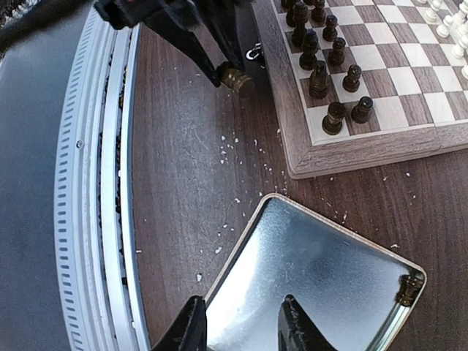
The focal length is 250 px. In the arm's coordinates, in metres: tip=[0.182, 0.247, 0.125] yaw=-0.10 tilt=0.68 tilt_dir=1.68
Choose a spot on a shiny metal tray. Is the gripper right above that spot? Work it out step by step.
Shiny metal tray: pixel (344, 278)
Spot straight below the gripper: (264, 270)
Error right in the picture ≈ 0.069 m
Error up in the picture ≈ -0.012 m
Picture right, in the arm's axes = (cos(yaw), sin(yaw)) = (cos(-0.10), sin(-0.10)) = (0.995, -0.100)
Picture up, in the arm's axes = (-sin(yaw), cos(yaw)) = (0.100, 0.995)
Move = error right · picture right + error up · picture up = 0.069 · (0.995, -0.100) + (-0.012) · (0.100, 0.995) = (0.067, -0.019) m
New position = tip + move = (0.182, 0.247) + (0.067, -0.019) = (0.249, 0.228) m
Length of the move = √(0.067² + (-0.019)²) = 0.070 m
Lined up (within 0.02 m)? 0.070 ≥ 0.02, so no
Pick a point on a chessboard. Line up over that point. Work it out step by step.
Chessboard: pixel (414, 83)
Spot straight below the gripper: (264, 270)
Error right in the picture ≈ 0.156 m
Error up in the picture ≈ 0.154 m
Picture right, in the arm's axes = (cos(yaw), sin(yaw)) = (cos(-0.10), sin(-0.10)) = (0.995, -0.100)
Picture up, in the arm's axes = (-sin(yaw), cos(yaw)) = (0.100, 0.995)
Move = error right · picture right + error up · picture up = 0.156 · (0.995, -0.100) + 0.154 · (0.100, 0.995) = (0.171, 0.138) m
New position = tip + move = (0.182, 0.247) + (0.171, 0.138) = (0.353, 0.385) m
Length of the move = √(0.171² + 0.138²) = 0.220 m
Already lined up (within 0.02 m)? 0.220 ≥ 0.02, so no
